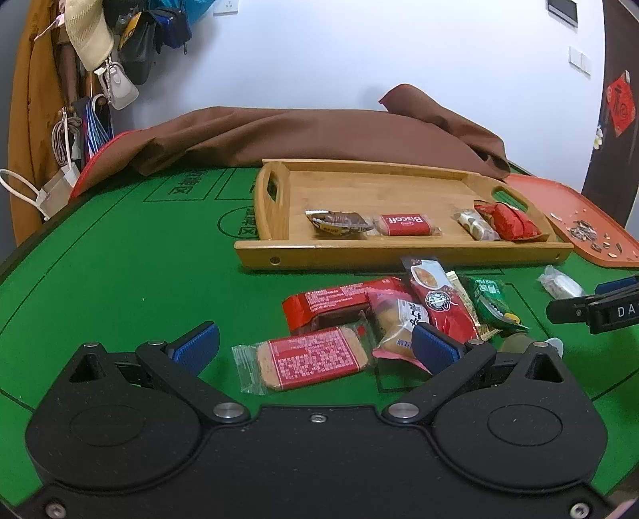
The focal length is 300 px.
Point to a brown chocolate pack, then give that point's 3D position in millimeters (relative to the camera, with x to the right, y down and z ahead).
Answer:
(339, 224), at (18, -24, 263)

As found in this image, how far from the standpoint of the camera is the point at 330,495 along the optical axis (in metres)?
0.037

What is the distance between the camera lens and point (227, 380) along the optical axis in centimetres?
15.8

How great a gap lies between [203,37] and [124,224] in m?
0.852

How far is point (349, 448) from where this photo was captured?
4.9 centimetres

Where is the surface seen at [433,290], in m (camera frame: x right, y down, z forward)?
(0.080, 0.027, 0.195)

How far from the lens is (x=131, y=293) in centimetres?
21.2

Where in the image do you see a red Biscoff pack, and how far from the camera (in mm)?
[403,225], 292 mm

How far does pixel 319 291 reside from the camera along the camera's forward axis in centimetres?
21.0

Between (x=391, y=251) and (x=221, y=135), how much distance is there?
0.362 metres

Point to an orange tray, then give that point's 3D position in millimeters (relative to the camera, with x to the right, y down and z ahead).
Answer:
[559,203], at (496, -99, 460)

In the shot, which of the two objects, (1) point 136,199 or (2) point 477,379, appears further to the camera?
(1) point 136,199

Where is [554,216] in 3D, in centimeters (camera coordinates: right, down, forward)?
(41.7, -6.2, 40.0)

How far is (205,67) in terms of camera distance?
83.2 centimetres

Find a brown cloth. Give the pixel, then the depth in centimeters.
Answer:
(299, 131), 47.9 centimeters

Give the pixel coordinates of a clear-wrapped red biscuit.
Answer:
[311,357]

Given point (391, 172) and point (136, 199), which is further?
point (391, 172)

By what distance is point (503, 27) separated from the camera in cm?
71.9

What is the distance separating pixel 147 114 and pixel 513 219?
3.828 feet

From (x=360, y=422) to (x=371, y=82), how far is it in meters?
1.043

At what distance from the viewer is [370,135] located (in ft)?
1.675

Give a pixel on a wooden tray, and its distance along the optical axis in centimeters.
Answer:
(359, 188), 39.8 centimeters

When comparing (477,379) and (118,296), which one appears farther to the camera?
(118,296)
